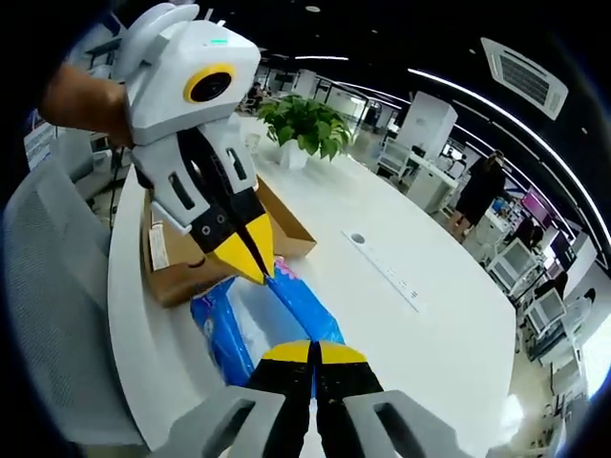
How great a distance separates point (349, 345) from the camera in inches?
12.13

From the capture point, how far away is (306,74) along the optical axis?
4.844 m

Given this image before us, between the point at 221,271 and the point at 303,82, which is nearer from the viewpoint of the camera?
the point at 221,271

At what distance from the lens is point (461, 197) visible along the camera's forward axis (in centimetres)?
204.2

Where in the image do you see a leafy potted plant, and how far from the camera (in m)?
(306, 129), 0.629 m

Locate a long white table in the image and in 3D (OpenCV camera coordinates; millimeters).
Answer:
(450,315), at (363, 185, 426)

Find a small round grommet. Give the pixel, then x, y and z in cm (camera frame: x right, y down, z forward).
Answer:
(357,239), at (11.9, -1.9, 54.3)

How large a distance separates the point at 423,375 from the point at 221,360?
367 mm

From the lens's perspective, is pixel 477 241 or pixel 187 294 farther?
pixel 477 241

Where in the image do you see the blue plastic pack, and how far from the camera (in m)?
[258, 325], 0.132 m

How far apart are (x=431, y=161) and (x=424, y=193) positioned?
8.130 ft

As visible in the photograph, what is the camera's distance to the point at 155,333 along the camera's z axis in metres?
0.214

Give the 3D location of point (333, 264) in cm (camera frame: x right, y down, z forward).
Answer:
(4.3, 4.2, 44.2)

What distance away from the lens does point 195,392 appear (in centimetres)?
18.1

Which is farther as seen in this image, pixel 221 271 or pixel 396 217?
pixel 396 217

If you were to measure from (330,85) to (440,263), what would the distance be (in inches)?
266.62

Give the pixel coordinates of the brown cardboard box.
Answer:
(181, 262)

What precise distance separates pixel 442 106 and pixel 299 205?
5632 millimetres

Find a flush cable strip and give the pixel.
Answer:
[387, 273]

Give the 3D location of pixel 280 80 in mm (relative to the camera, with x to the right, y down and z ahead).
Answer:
(-1132, -5552, 5015)

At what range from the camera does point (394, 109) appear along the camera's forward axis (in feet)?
15.531

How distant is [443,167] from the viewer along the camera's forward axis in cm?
423.0

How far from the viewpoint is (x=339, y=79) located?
197.33 inches
